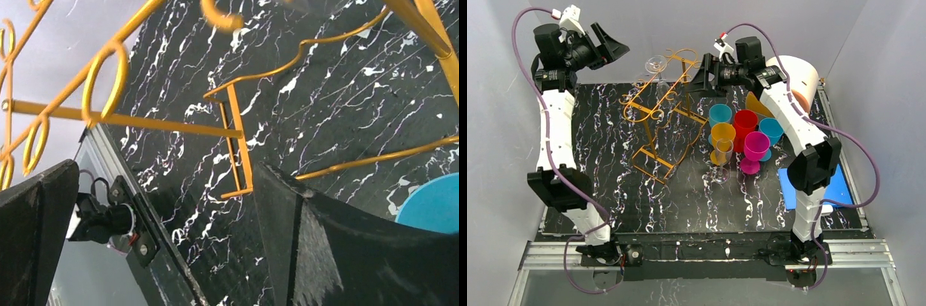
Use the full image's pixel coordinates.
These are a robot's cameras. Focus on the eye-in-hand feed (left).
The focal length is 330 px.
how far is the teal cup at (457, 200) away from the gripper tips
0.193 meters
